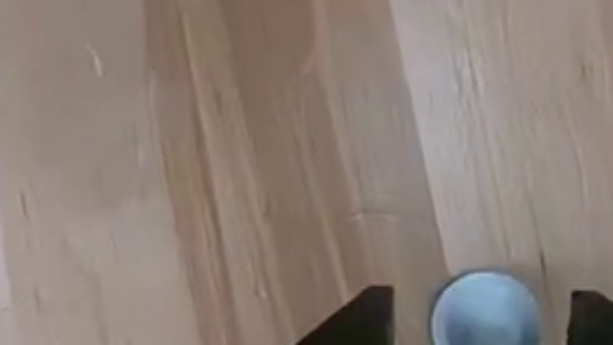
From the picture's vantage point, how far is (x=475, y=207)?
14.3cm

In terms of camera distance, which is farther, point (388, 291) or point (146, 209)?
point (146, 209)

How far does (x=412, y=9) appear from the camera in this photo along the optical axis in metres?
0.152

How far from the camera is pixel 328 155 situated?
0.150m

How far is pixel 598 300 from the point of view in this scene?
9.3 cm

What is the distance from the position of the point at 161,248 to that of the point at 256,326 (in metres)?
0.026

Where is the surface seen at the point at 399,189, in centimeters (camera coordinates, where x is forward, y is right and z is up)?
(14.6, 2.0, -0.4)

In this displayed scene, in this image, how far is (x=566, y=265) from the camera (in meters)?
0.139

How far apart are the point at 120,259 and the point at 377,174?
2.20 inches

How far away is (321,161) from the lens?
150mm

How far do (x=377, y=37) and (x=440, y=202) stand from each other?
3.8 centimetres

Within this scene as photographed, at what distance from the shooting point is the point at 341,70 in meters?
0.152

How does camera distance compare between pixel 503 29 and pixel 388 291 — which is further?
pixel 503 29

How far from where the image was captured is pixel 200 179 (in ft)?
0.502

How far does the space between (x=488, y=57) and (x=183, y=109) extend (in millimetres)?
66

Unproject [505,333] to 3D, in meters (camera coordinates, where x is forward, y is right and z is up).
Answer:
(0.101, 0.030, -0.024)

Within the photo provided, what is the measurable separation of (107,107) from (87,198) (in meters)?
0.020

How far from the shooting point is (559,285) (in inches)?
5.44

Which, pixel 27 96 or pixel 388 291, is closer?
pixel 388 291

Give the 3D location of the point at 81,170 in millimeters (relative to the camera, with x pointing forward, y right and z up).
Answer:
(157, -46, 0)

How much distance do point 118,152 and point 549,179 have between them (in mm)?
91
